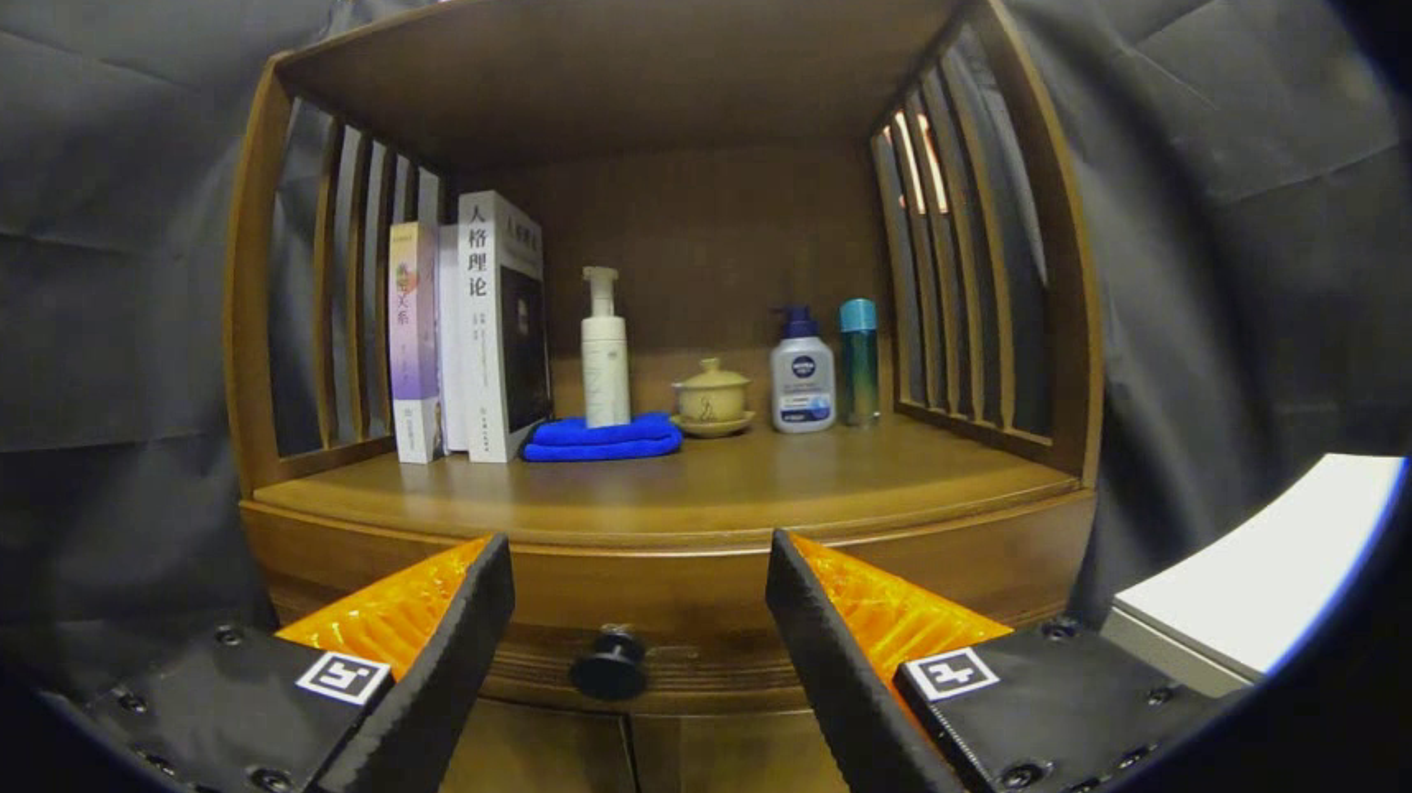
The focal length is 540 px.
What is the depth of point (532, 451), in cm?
43.6
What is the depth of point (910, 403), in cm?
51.8
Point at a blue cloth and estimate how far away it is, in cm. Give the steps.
Location: (645, 436)
Endpoints: (528, 443), (681, 433)
Apparent size = sqrt((681 - 528)**2 + (443 - 433)**2) = 153 px
Physical size ~ 13.1 cm
Distance from the camera = focal length * physical size / apparent size = 540 * 13.1 / 153 = 46.2 cm
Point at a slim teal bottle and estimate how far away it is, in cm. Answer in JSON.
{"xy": [858, 313], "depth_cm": 48.9}
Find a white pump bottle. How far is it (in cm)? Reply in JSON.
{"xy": [603, 326], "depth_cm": 51.0}
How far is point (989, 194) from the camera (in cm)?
32.3
